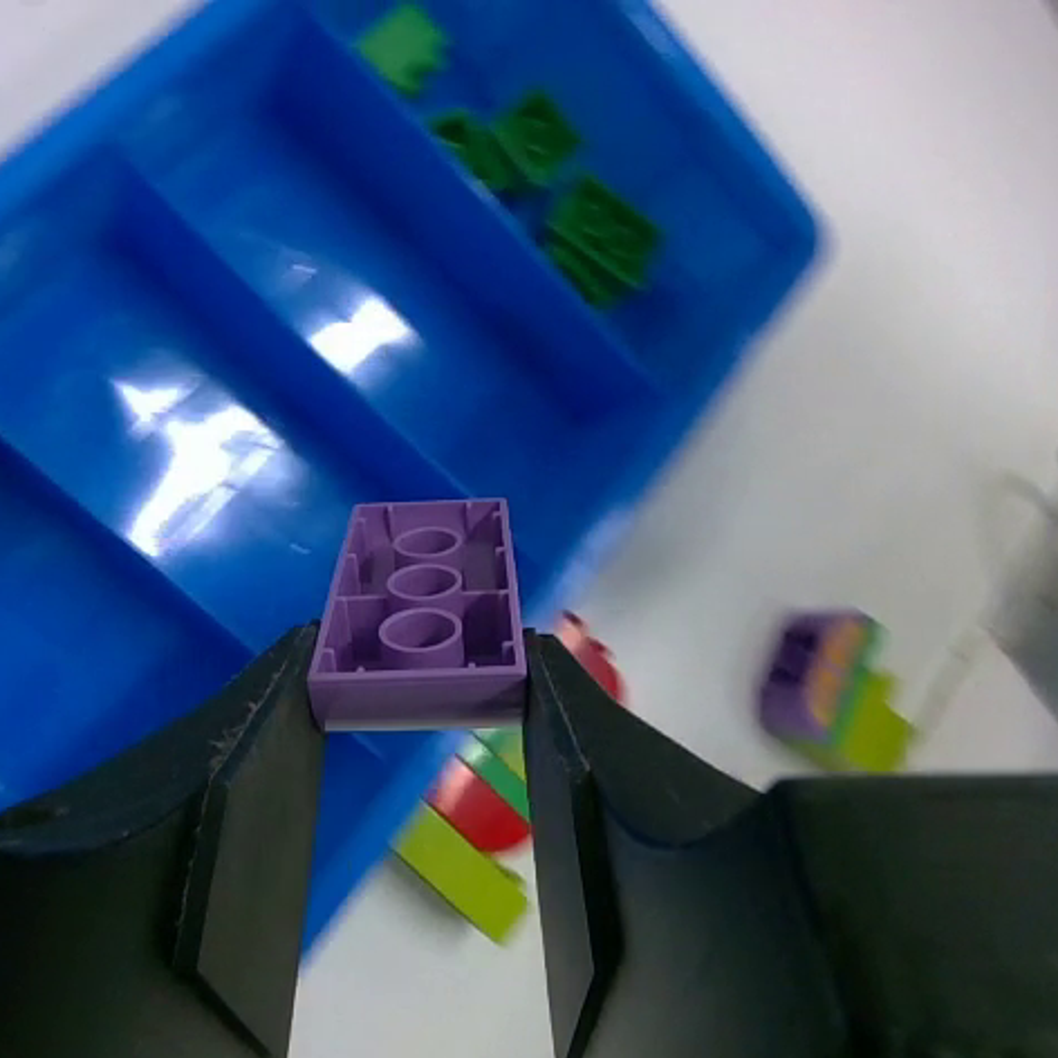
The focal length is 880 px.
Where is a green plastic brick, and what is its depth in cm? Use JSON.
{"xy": [536, 135], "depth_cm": 35.3}
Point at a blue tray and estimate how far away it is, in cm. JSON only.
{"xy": [227, 312], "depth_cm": 29.6}
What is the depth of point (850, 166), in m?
0.45
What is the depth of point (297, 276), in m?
0.33
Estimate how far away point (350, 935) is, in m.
0.32
